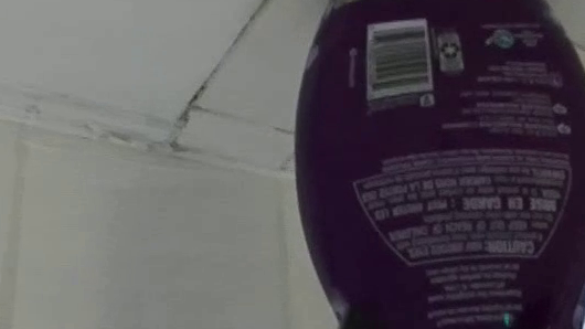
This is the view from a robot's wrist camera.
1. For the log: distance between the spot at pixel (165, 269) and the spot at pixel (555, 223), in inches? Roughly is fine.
7 inches.
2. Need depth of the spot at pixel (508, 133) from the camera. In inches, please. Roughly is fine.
10 inches.
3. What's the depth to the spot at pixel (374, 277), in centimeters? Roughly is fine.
23 centimeters.
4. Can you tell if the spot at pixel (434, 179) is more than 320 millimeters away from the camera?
No.
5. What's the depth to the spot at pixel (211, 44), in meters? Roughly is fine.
0.33 meters.
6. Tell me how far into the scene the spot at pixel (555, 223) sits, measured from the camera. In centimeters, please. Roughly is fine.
23 centimeters.
